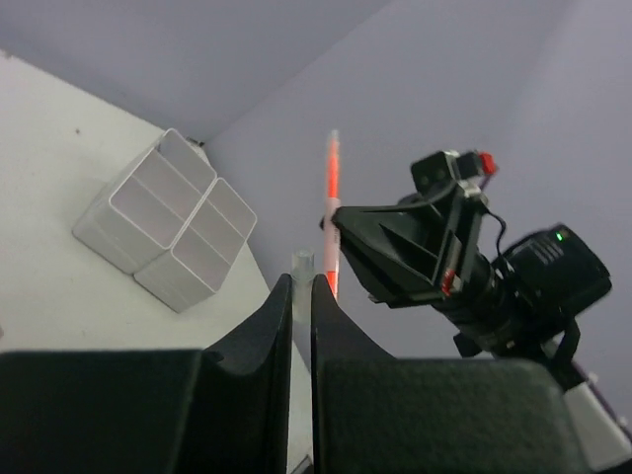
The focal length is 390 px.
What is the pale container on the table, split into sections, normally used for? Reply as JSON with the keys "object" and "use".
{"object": "compartment box", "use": "sorting and storing small items"}
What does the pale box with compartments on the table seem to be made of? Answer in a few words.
Probably plastic
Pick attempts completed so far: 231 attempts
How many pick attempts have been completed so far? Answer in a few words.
231 attempts
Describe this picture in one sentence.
A black robot arm holds an orange and white stick-like object over a pale table with a divided box on it, with a dark gripper in the foreground.
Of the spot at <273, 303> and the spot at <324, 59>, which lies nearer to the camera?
the spot at <273, 303>
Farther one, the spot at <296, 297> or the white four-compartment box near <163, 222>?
the white four-compartment box near <163, 222>
